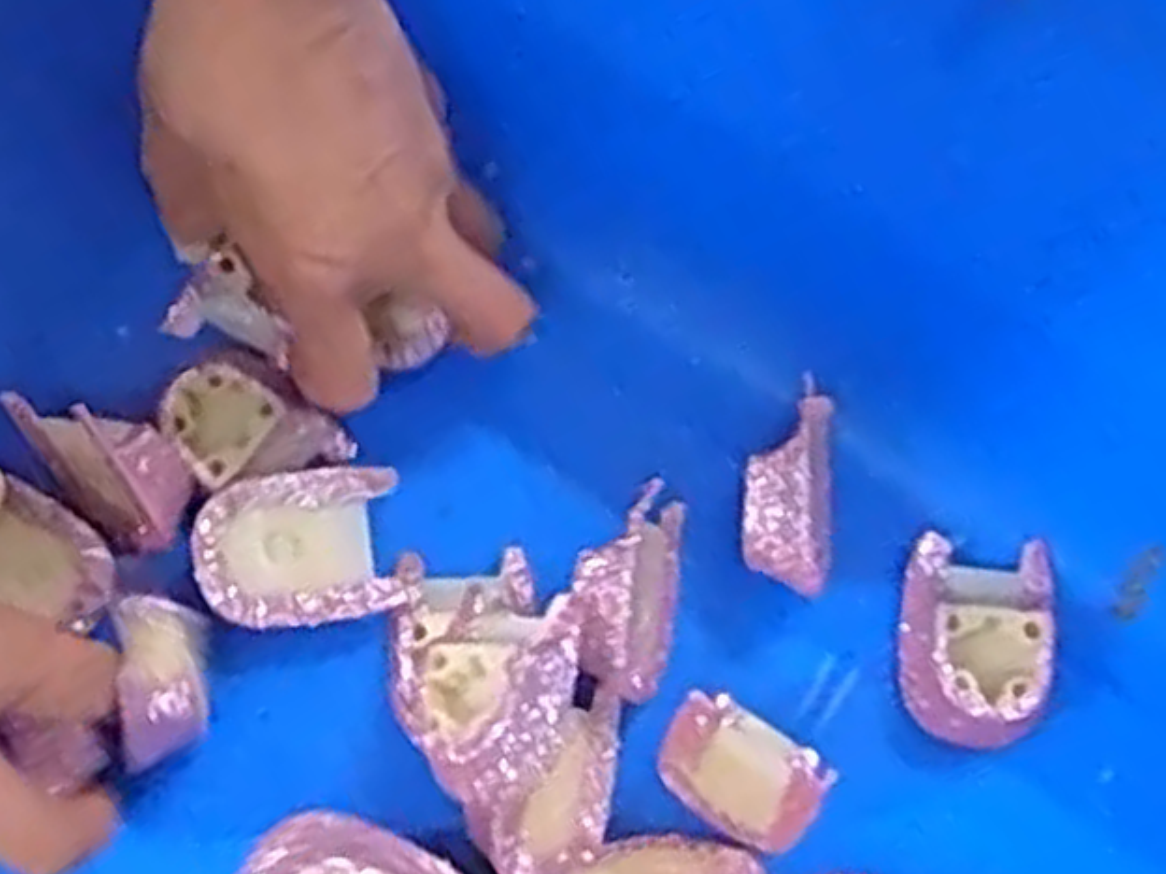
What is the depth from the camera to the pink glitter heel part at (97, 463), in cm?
39.1
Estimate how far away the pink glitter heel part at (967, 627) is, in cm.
39.3
